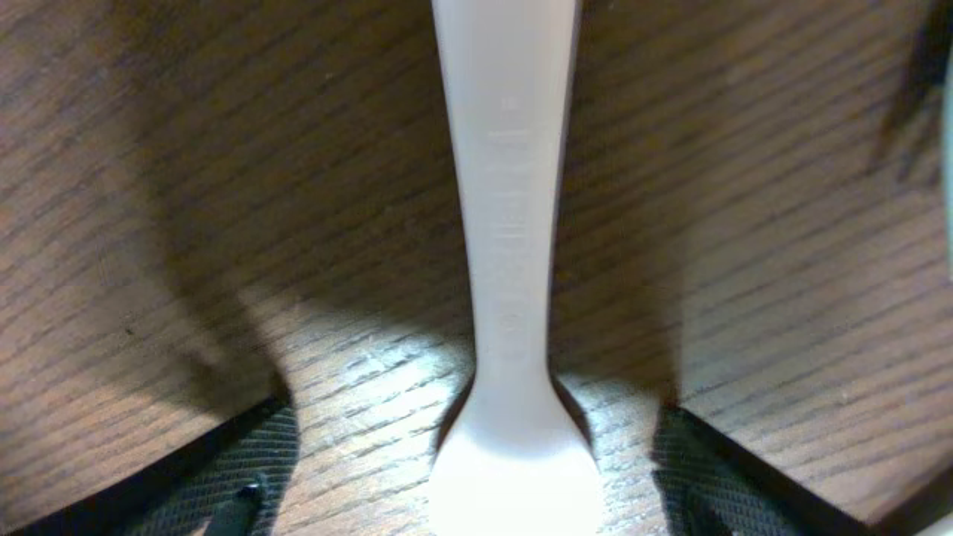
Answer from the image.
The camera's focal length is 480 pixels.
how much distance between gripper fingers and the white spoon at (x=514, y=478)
11 mm.
